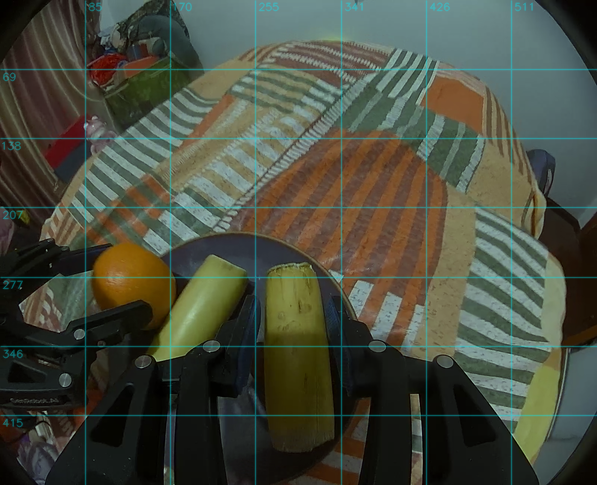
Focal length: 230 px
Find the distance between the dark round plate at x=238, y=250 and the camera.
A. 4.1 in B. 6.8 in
B

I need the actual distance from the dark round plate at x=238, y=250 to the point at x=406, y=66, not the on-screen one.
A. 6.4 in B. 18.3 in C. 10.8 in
B

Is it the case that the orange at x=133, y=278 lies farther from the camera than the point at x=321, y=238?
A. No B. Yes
A

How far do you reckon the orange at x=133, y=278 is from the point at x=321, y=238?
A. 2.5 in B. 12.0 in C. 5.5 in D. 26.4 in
C

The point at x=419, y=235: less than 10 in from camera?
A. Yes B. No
A

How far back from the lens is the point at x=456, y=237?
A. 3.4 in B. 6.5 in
B

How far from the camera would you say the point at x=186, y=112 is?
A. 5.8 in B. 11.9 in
B

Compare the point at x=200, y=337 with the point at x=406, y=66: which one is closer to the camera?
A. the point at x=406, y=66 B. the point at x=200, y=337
B

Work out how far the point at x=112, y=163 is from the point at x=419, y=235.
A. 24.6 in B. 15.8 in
B

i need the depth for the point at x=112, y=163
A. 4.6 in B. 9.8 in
B

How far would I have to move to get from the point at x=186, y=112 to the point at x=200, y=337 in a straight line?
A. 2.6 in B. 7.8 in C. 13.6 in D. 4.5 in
C

